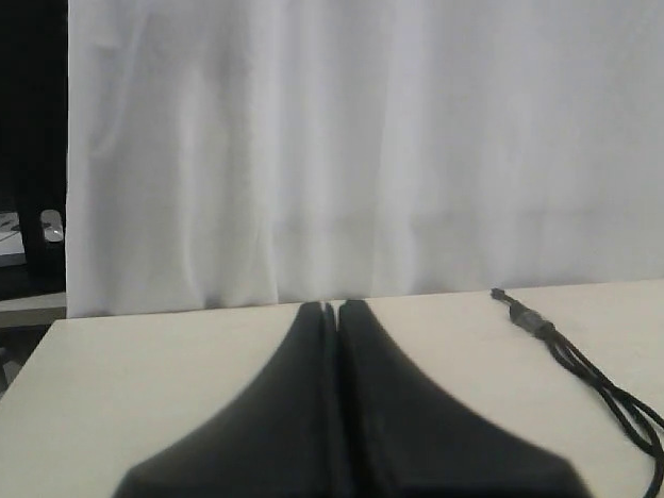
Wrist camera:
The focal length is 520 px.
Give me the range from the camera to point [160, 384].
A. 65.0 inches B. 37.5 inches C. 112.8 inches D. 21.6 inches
D
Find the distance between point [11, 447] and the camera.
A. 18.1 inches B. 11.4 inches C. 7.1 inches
A
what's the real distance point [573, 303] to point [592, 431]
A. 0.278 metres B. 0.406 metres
A
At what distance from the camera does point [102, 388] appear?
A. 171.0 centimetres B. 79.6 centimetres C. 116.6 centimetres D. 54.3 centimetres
D
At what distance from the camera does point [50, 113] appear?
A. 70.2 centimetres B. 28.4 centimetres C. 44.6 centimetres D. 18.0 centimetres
A
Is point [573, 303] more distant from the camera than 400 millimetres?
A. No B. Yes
B
